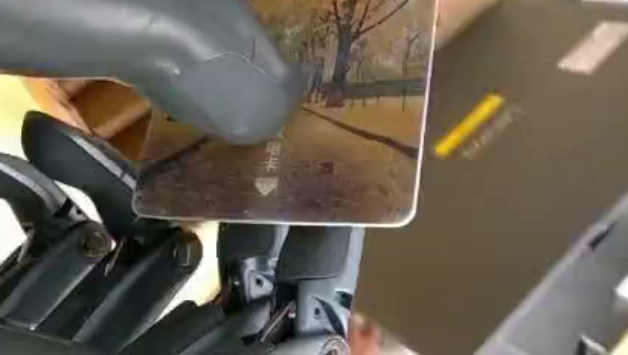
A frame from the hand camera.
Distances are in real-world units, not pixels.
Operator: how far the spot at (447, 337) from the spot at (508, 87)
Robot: around 9.5in
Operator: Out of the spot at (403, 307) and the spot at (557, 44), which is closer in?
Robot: the spot at (403, 307)
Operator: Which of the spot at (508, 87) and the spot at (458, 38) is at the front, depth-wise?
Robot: the spot at (508, 87)
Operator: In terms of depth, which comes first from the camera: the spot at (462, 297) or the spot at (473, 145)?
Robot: the spot at (462, 297)
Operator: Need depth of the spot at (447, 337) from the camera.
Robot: around 14.9in
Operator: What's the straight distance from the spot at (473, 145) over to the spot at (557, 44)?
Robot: around 5.0in
